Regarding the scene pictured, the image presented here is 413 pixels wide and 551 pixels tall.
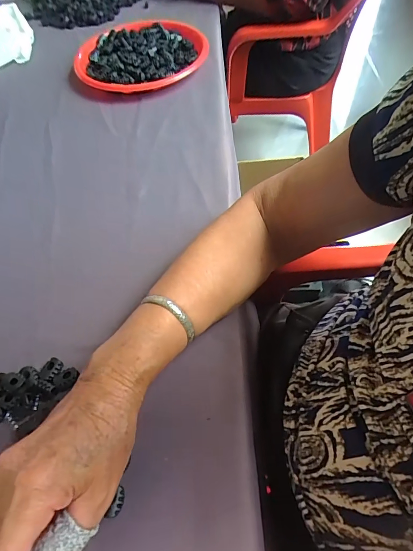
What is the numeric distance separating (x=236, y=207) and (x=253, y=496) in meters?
0.253

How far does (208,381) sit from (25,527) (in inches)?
6.52

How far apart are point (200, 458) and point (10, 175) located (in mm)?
464

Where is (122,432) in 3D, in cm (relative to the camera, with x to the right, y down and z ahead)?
(-5.4, 10.2, 22.8)

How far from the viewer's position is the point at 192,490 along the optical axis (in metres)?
0.279

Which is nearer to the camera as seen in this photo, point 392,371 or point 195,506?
point 392,371

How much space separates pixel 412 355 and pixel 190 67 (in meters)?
0.548

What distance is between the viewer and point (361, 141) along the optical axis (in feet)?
0.839

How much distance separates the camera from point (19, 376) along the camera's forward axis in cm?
31.8

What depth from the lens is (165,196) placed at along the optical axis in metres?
0.449

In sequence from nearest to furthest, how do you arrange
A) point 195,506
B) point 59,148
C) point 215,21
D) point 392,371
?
point 392,371, point 195,506, point 59,148, point 215,21

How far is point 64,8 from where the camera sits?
0.718m

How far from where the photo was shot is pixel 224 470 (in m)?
0.287

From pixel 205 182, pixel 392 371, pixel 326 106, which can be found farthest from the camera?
pixel 326 106

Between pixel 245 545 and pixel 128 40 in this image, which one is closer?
pixel 245 545

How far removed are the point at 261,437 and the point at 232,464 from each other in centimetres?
10.8

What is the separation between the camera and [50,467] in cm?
19.8

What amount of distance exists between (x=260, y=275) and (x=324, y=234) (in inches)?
2.82

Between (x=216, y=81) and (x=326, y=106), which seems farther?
(x=326, y=106)

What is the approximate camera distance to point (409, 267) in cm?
23.4

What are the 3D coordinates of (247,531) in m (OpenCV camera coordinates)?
(0.031, 0.196, 0.268)

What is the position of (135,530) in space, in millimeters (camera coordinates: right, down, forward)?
(-53, 191, 262)

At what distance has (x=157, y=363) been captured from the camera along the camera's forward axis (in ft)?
0.864
